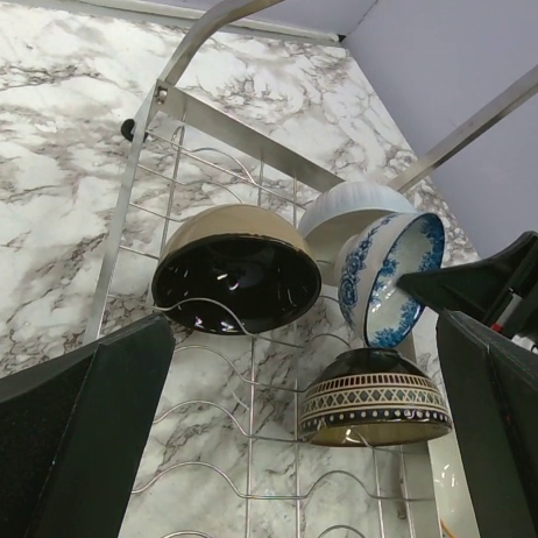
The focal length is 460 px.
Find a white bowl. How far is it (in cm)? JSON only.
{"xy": [366, 282], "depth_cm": 32.2}
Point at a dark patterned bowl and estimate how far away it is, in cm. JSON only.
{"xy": [374, 398], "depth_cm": 29.4}
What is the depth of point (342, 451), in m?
0.42
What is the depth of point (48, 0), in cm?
42.6
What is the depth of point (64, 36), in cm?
41.6
